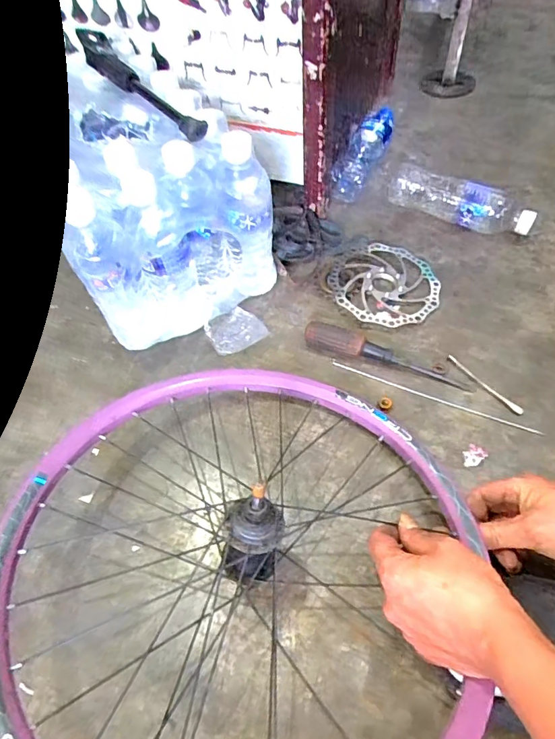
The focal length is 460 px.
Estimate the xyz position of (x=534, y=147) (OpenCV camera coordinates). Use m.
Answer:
(0.449, -0.389, 0.809)

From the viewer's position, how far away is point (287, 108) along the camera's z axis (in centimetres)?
66.2

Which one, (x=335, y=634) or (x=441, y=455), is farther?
(x=441, y=455)

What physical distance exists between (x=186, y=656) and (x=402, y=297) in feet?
1.610

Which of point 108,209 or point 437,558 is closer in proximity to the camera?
point 437,558

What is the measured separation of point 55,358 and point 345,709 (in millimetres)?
510

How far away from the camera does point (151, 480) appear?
0.516 meters

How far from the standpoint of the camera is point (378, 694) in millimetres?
396

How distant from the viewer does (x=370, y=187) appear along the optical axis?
2.563 feet

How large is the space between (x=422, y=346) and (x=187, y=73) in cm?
52.0

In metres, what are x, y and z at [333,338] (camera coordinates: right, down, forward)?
(0.070, -0.038, 0.578)

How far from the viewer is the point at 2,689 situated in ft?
1.011

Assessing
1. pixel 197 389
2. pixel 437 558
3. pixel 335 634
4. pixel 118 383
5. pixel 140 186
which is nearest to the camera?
pixel 437 558

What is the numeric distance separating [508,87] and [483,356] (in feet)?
2.311

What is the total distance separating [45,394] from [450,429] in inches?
19.39

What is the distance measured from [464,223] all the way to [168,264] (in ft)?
1.481

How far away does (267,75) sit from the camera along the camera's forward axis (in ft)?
2.085

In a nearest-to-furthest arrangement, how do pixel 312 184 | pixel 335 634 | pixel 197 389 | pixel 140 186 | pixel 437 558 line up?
pixel 437 558
pixel 335 634
pixel 140 186
pixel 197 389
pixel 312 184

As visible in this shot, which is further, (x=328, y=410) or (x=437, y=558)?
(x=328, y=410)

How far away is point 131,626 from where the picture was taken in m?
0.436

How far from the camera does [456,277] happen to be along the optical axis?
661 mm

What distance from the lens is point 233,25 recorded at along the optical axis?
23.67 inches

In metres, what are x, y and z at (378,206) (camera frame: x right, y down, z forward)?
(0.165, -0.265, 0.753)
